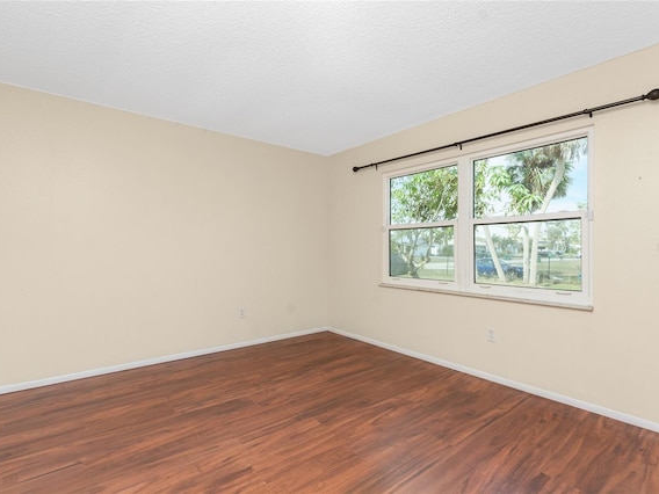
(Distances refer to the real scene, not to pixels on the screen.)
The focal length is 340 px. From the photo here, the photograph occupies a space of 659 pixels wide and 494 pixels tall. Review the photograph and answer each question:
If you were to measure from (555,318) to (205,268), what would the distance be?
3.47 metres

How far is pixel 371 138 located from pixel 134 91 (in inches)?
104

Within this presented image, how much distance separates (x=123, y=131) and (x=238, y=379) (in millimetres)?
2676

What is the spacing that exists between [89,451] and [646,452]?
3.31 metres

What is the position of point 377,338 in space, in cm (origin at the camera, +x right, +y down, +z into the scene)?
(61, 115, 429)

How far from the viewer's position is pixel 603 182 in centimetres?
255

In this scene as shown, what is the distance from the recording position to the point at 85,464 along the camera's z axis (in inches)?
74.4

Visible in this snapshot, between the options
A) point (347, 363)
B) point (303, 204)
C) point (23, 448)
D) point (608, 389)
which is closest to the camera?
point (23, 448)

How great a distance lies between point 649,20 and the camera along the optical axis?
2082 mm

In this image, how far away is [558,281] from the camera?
9.33 feet

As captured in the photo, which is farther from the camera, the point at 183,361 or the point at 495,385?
the point at 183,361

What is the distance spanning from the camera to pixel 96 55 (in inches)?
94.8

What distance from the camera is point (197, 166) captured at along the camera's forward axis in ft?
12.6

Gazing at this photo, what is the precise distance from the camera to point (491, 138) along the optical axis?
10.5 ft

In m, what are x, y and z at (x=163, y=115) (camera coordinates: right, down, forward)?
(-1.73, -1.37, 3.52)

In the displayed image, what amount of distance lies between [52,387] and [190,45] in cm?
302

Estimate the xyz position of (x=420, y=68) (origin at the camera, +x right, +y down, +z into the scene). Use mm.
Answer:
(702, -1373, 2624)

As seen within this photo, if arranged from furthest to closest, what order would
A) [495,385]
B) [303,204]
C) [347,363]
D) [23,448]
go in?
1. [303,204]
2. [347,363]
3. [495,385]
4. [23,448]

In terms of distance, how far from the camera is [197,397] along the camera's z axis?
9.06 feet

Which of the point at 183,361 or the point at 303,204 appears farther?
the point at 303,204

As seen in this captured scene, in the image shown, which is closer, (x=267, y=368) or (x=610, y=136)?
(x=610, y=136)

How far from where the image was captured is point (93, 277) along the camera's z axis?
321 centimetres

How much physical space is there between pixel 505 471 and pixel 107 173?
12.9 ft
